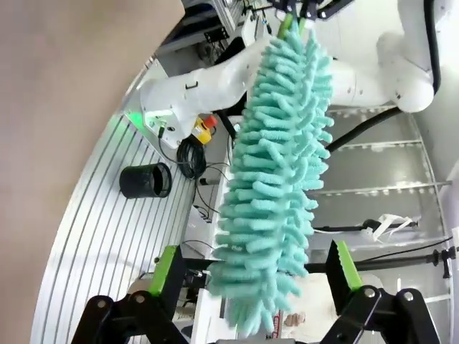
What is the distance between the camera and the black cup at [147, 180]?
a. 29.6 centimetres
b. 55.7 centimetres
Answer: b.
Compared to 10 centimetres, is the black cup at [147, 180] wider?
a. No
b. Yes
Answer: a.
